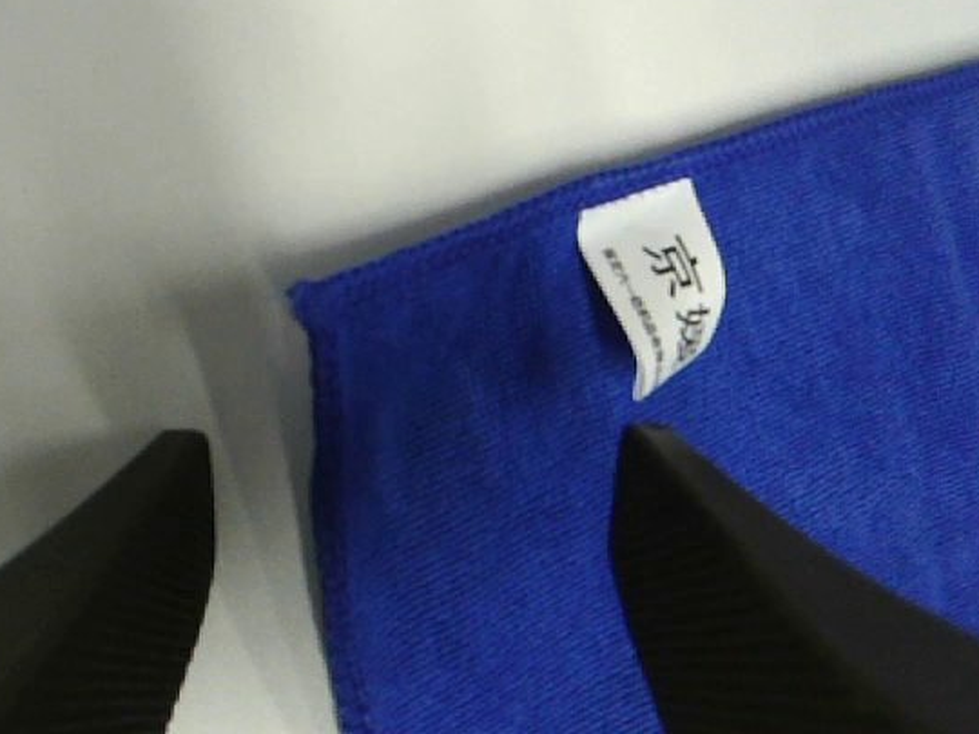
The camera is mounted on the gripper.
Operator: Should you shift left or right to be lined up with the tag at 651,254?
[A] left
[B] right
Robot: B
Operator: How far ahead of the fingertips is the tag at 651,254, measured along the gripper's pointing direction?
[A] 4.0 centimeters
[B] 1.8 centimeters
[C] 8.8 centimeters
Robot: A
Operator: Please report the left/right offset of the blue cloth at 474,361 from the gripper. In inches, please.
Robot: 0.4 inches to the right.
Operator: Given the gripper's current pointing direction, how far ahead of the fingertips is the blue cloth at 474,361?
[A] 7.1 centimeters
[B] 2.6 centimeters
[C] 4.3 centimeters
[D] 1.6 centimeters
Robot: B
